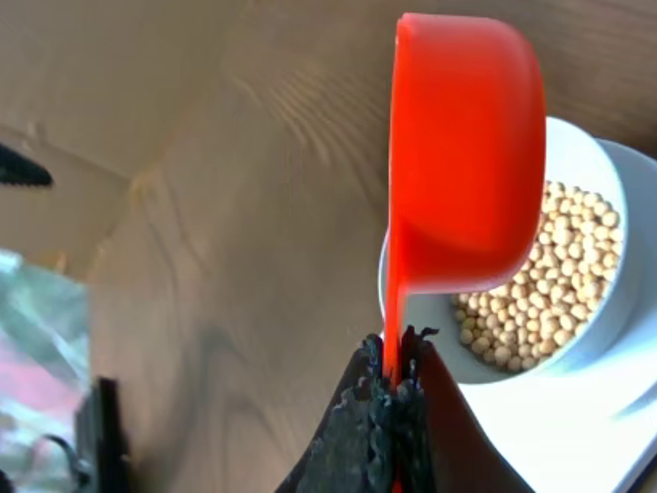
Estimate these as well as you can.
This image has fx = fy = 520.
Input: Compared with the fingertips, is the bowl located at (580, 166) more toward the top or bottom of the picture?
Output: top
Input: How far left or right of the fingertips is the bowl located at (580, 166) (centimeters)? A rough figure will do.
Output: right by 9 cm
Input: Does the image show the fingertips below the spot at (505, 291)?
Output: yes
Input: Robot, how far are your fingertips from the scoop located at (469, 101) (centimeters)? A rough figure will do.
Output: 6 cm
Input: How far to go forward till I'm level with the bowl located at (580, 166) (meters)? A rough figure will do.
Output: 0.14 m
